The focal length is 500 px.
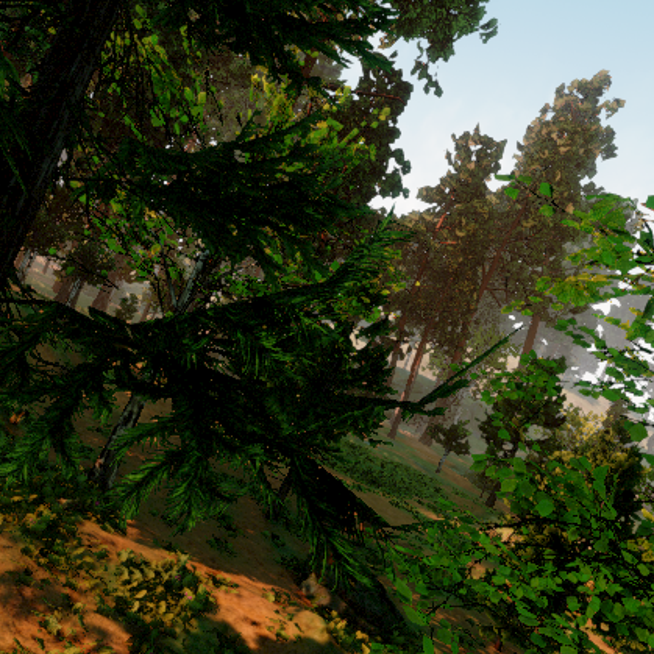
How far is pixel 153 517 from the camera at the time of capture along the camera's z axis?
12306mm

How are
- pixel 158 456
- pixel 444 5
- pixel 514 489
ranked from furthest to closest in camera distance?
pixel 444 5
pixel 514 489
pixel 158 456

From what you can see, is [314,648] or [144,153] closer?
[144,153]

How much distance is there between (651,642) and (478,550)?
6.44ft

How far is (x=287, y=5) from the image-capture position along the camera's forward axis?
5.44 meters

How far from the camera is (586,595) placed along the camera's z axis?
25070 millimetres

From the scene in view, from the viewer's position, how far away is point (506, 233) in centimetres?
6557

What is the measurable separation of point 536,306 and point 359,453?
37.3m

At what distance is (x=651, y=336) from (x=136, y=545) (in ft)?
32.4

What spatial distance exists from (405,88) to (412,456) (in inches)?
1313

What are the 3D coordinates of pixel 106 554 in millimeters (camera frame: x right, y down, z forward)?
(-4008, 4143, 8677)

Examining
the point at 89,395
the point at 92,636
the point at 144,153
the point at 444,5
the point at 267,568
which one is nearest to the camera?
the point at 89,395

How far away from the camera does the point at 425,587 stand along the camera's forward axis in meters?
2.72

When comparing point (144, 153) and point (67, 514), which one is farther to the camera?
point (67, 514)

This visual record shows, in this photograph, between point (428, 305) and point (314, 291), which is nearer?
point (314, 291)

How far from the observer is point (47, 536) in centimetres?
833

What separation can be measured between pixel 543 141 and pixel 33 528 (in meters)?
67.7

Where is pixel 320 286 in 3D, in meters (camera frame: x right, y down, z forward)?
(-0.05, -0.23, 2.92)

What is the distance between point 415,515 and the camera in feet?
86.2

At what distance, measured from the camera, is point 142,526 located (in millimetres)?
11207

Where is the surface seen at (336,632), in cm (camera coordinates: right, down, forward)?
(14, 541, 879)

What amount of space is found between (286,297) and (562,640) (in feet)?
6.73

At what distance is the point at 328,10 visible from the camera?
5.58 meters
